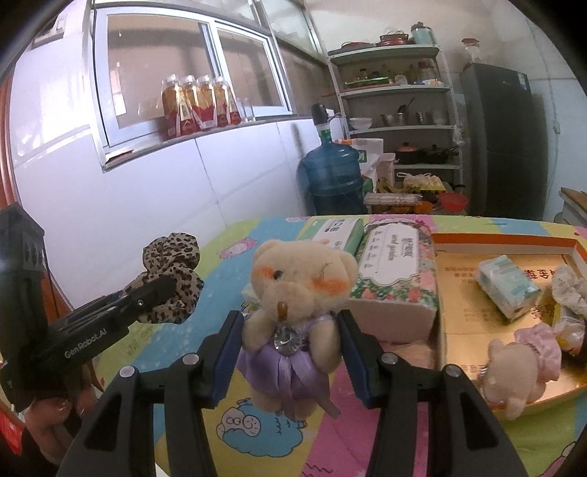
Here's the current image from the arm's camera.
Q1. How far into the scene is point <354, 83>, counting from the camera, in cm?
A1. About 141.3 centimeters.

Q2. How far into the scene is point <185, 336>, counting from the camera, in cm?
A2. About 26.1 centimeters.

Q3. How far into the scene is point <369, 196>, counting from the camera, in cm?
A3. About 99.7 centimeters.

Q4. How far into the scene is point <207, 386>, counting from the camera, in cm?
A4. About 6.4 centimeters.

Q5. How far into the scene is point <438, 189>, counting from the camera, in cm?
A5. About 111.1 centimeters.

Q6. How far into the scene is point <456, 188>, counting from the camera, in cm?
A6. About 152.1 centimeters.

